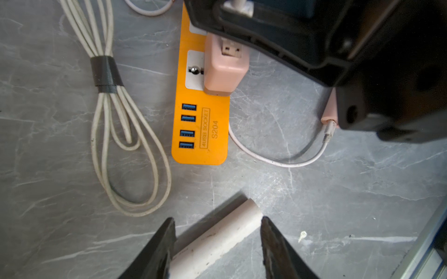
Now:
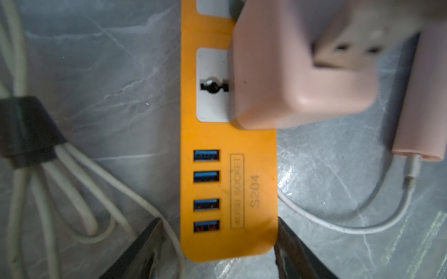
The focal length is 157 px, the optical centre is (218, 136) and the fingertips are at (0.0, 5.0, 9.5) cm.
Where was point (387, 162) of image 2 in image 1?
[318, 128]
